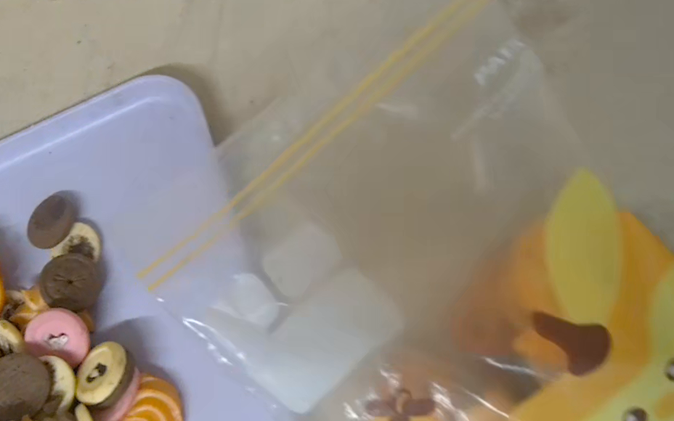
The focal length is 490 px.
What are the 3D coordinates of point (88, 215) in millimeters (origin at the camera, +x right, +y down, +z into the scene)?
(-140, 3, 258)

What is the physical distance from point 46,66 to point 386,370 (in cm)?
27.5

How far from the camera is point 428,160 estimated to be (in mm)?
205

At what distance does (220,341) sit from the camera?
171mm

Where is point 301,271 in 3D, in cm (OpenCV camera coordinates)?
(-1.4, 2.1, 17.8)

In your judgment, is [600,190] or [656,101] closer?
[600,190]

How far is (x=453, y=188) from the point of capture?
202 millimetres

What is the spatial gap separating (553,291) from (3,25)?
35.4 centimetres

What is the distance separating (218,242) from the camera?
0.181 m

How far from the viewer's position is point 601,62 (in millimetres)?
271

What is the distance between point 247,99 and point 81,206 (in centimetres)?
10.9

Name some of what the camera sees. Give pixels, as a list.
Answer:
- clear ziploc bag [397, 265]

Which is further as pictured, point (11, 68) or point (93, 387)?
point (11, 68)

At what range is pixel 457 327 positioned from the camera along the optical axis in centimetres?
17.3

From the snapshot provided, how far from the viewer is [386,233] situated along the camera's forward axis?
0.189m

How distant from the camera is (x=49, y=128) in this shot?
0.883 feet

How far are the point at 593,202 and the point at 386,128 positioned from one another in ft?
0.249

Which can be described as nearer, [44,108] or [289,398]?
[289,398]
